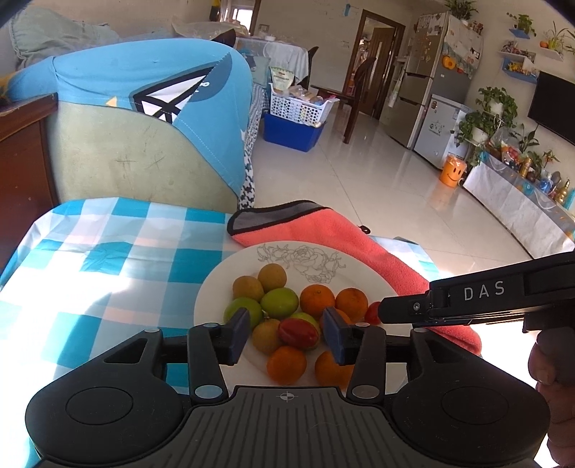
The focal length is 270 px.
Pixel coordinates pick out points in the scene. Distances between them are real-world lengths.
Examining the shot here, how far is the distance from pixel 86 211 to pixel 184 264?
0.194 meters

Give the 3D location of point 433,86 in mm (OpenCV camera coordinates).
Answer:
(1577, -1750, 2206)

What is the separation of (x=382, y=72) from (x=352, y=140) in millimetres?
2604

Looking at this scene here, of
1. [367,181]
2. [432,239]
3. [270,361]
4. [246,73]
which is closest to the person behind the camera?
[270,361]

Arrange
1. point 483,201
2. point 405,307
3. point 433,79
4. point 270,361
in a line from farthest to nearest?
point 433,79 → point 483,201 → point 270,361 → point 405,307

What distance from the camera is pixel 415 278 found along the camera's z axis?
281 millimetres

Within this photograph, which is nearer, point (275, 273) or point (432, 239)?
point (275, 273)

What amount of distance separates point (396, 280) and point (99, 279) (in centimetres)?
32.5

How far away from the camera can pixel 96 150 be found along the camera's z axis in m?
0.293

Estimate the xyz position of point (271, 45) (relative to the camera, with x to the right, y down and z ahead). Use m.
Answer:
(-0.149, -1.747, 1.827)

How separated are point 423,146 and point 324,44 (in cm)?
264.3

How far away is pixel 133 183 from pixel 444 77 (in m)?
3.152

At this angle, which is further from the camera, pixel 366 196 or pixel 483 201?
pixel 483 201

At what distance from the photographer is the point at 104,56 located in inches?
8.61

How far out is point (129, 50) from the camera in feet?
0.743

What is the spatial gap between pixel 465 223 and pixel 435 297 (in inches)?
67.45

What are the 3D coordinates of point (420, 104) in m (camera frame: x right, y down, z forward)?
(1.463, -1.596, 2.408)

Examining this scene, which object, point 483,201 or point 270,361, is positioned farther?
point 483,201

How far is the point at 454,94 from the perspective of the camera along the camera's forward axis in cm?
219.0

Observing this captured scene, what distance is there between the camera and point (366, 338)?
0.092m

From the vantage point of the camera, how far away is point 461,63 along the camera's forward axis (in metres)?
1.953

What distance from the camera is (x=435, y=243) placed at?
113.0 centimetres

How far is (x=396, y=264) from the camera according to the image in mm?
298
